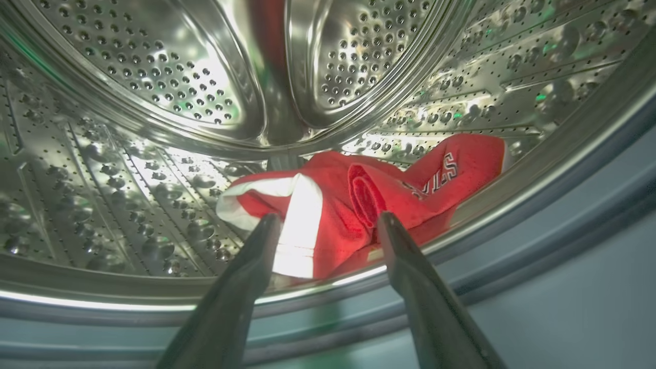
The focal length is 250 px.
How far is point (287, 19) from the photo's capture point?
0.885ft

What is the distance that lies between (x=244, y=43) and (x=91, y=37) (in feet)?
0.553

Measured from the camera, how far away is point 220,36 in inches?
10.92

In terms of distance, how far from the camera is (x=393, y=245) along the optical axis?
8.3 centimetres

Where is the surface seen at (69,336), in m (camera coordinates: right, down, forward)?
(-0.122, 0.065, 0.108)

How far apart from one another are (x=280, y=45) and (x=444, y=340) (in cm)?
32.4

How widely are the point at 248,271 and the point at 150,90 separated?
0.333 metres

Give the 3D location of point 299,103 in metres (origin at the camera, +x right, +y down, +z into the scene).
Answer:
(-0.041, -0.129, 0.339)

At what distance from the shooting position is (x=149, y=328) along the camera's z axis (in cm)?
11.6

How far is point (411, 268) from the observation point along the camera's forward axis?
0.241 ft

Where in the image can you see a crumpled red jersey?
(339, 230)

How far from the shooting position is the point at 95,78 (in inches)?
11.01

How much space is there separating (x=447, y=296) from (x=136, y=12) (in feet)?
1.234

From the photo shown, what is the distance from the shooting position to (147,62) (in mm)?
283

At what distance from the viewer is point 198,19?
0.265m
